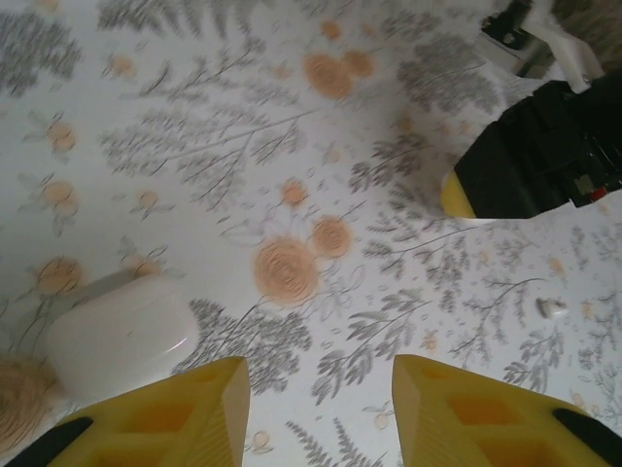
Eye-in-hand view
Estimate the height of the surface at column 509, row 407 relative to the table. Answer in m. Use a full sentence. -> The surface at column 509, row 407 is 0.156m above the table.
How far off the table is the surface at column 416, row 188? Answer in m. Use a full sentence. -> Relative to the table, the height of the surface at column 416, row 188 is 0.000m.
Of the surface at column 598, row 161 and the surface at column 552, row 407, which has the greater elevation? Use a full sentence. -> Of the surface at column 598, row 161 and the surface at column 552, row 407, the surface at column 552, row 407 is higher.
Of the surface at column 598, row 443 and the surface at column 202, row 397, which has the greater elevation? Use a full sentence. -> Of the surface at column 598, row 443 and the surface at column 202, row 397, the surface at column 598, row 443 is higher.
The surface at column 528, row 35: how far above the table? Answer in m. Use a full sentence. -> The surface at column 528, row 35 is 0.121m above the table.
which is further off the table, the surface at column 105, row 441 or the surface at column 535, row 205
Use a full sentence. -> Of the surface at column 105, row 441 and the surface at column 535, row 205, the surface at column 105, row 441 is higher.
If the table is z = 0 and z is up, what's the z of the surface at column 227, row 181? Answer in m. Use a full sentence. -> Relative to the table, the height of the surface at column 227, row 181 is 0.000m.
